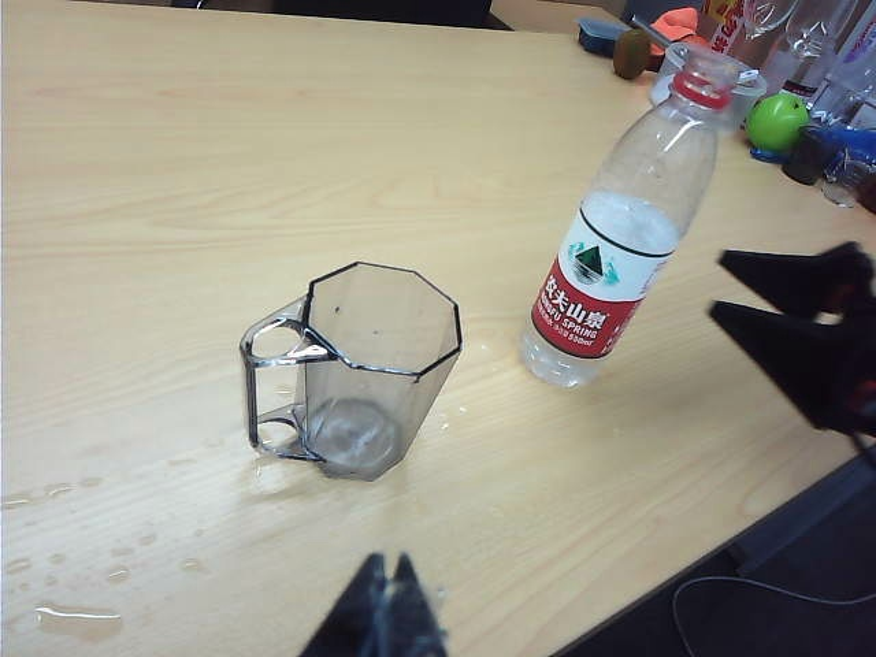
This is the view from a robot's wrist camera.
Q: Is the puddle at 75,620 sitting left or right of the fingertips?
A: Left.
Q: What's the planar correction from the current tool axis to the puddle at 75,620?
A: 15.5 cm left, 16.3 cm down.
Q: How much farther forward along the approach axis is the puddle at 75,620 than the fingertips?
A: Roughly 11.0 cm.
